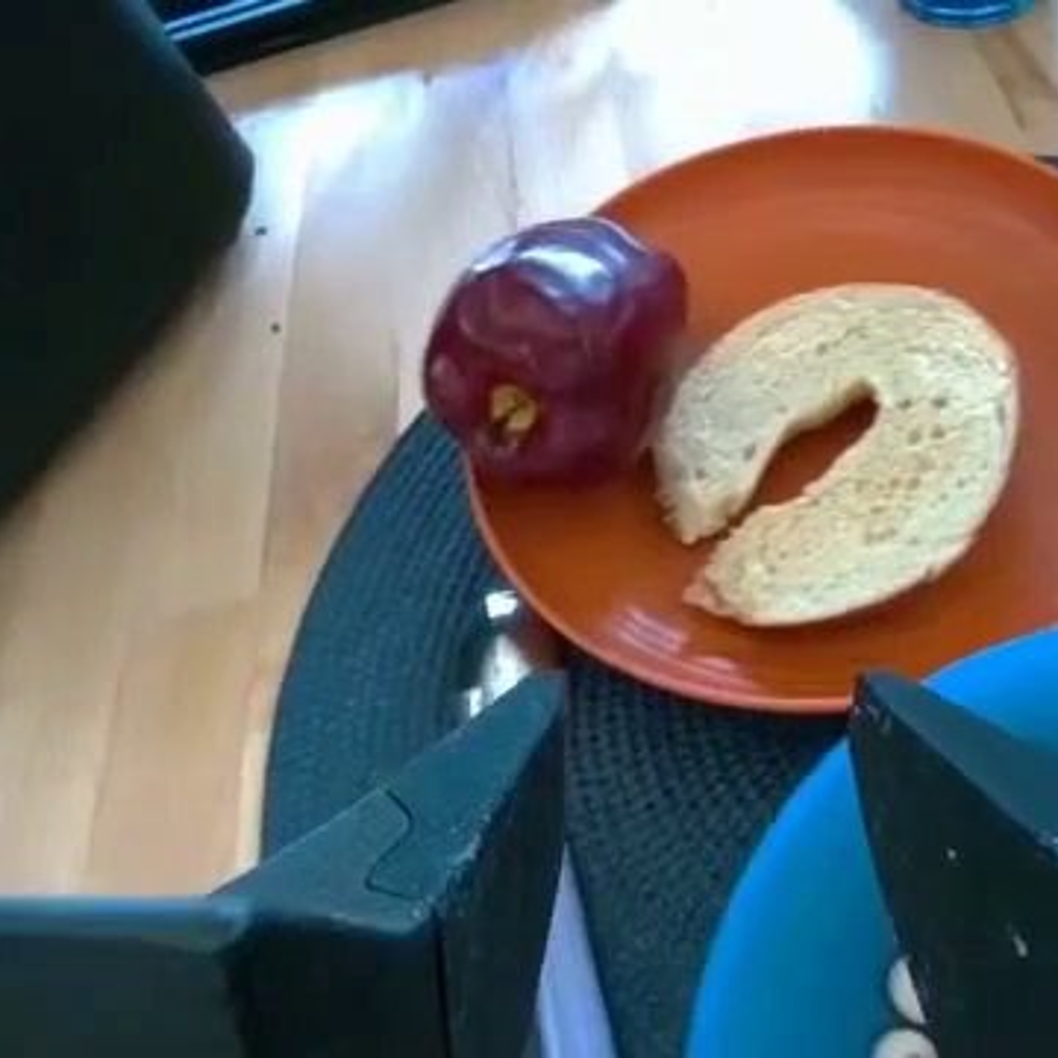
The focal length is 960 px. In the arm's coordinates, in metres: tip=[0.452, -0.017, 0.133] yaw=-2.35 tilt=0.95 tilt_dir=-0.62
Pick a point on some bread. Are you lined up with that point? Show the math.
Bread: pixel (850, 456)
Going straight down, the gripper lands at: (771, 864)
Error right in the picture ≈ 0.028 m
Error up in the picture ≈ 0.109 m
Picture right, in the arm's axes = (cos(yaw), sin(yaw)) = (cos(-2.35), sin(-2.35)) = (-0.703, -0.711)
Picture up, in the arm's axes = (-sin(yaw), cos(yaw)) = (0.711, -0.703)
Move = error right × picture right + error up × picture up = 0.028 × (-0.703, -0.711) + 0.109 × (0.711, -0.703) = (0.058, -0.097) m
Target = tip + move = (0.452, -0.017) + (0.058, -0.097) = (0.510, -0.114) m
Length of the move = √(0.058² + (-0.097)²) = 0.113 m
Lined up (within 0.02 m)? 0.113 ≥ 0.02, so no
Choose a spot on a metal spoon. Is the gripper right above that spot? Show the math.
Metal spoon: pixel (504, 624)
Going straight down, the gripper lands at: (771, 864)
Error right in the picture ≈ -0.074 m
Error up in the picture ≈ 0.087 m
Picture right, in the arm's axes = (cos(yaw), sin(yaw)) = (cos(-2.35), sin(-2.35)) = (-0.703, -0.711)
Picture up, in the arm's axes = (-sin(yaw), cos(yaw)) = (0.711, -0.703)
Move = error right × picture right + error up × picture up = -0.074 × (-0.703, -0.711) + 0.087 × (0.711, -0.703) = (0.114, -0.009) m
Target = tip + move = (0.452, -0.017) + (0.114, -0.009) = (0.566, -0.026) m
Length of the move = √(0.114² + (-0.009)²) = 0.114 m
Lined up (within 0.02 m)? 0.114 ≥ 0.02, so no
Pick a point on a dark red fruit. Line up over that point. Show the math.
Dark red fruit: pixel (551, 348)
Going straight down, the gripper lands at: (771, 864)
Error right in the picture ≈ -0.040 m
Error up in the picture ≈ 0.119 m
Picture right, in the arm's axes = (cos(yaw), sin(yaw)) = (cos(-2.35), sin(-2.35)) = (-0.703, -0.711)
Picture up, in the arm's axes = (-sin(yaw), cos(yaw)) = (0.711, -0.703)
Move = error right × picture right + error up × picture up = -0.040 × (-0.703, -0.711) + 0.119 × (0.711, -0.703) = (0.113, -0.055) m
Target = tip + move = (0.452, -0.017) + (0.113, -0.055) = (0.565, -0.072) m
Length of the move = √(0.113² + (-0.055)²) = 0.126 m
Lined up already (within 0.02 m)? 0.126 ≥ 0.02, so no
